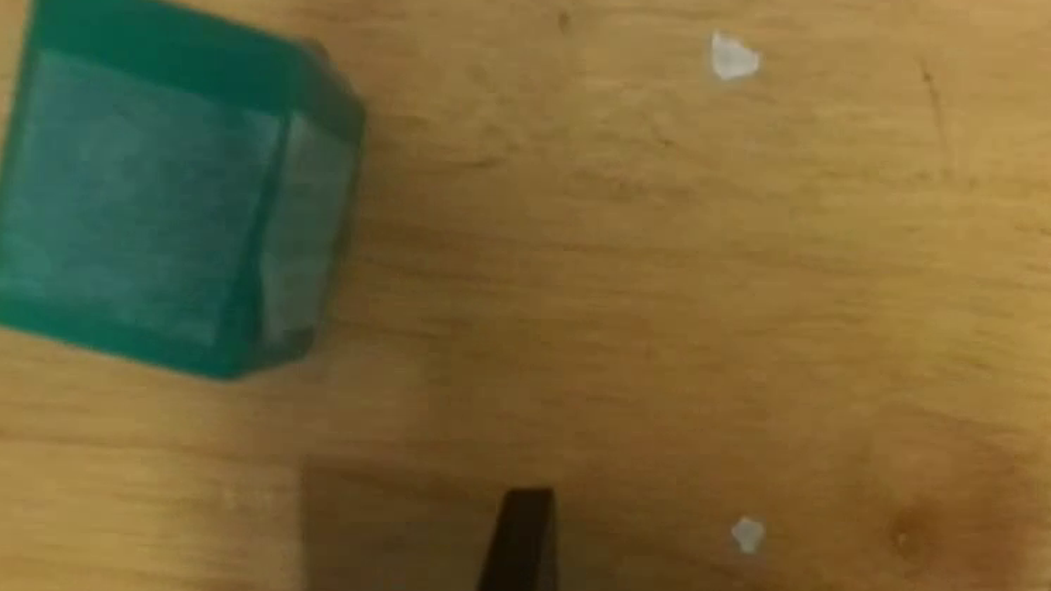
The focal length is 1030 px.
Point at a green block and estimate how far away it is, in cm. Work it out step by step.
Location: (155, 189)
Edges: (3, 140), (346, 232)
Span in the image = sqrt((346 - 3)^2 + (232 - 140)^2) = 355 px
Real span: about 4.3 cm
Distance = focal length * real span / span in the image = 1030 * 4.3 / 355 = 12.5 cm
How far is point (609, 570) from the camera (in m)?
0.167
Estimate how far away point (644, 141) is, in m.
0.158
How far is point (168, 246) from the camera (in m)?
0.115
